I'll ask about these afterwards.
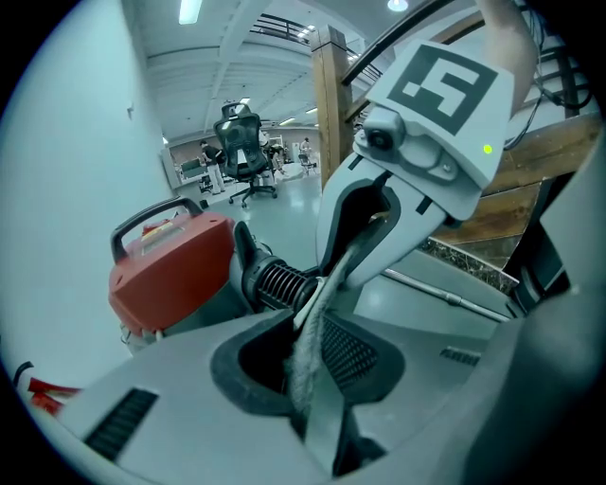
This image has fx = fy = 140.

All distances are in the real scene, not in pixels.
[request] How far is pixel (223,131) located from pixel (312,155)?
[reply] 4.18 m.
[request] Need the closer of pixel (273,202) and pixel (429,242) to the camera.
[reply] Pixel (429,242).
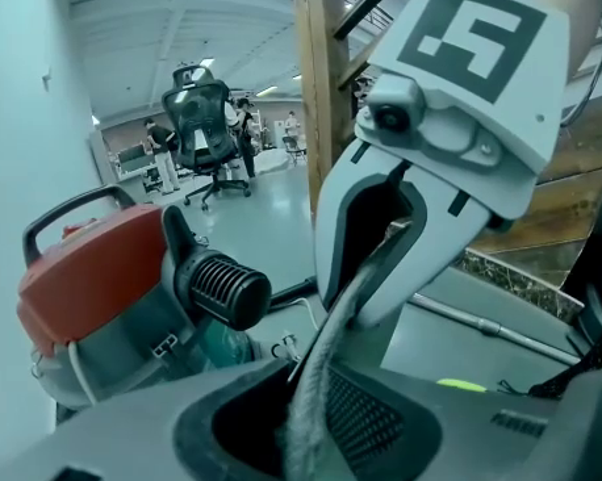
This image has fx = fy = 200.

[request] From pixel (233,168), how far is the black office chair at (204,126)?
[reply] 0.51 m.
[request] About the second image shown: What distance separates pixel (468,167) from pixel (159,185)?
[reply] 5.50 m.
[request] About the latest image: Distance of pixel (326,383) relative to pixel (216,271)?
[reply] 0.11 m.
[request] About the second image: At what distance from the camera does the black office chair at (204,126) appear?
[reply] 1.46 m.
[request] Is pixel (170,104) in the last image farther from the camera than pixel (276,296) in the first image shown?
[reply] Yes.
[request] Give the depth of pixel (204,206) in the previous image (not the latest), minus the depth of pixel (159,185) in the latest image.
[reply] -2.29 m.
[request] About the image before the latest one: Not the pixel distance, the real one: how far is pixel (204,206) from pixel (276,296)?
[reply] 2.34 m.
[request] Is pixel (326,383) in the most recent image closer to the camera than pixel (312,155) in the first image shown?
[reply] Yes.
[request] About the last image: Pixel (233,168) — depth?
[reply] 1.89 m.
